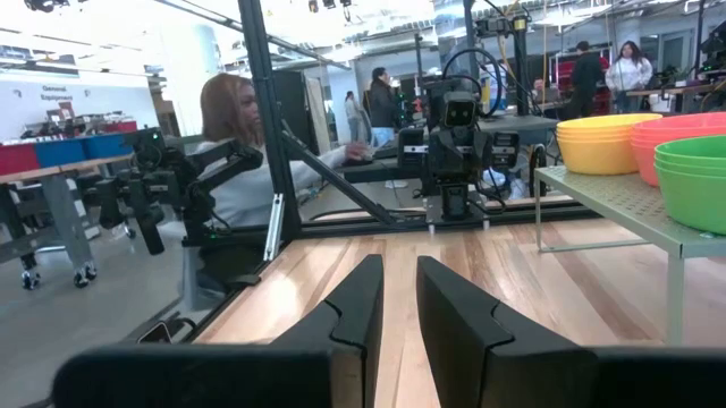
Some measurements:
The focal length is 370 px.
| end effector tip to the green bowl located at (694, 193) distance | 278 millimeters |
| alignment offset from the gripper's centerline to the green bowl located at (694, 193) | right: 228 millimeters, down: 27 millimeters |
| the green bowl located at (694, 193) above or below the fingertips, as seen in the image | above |
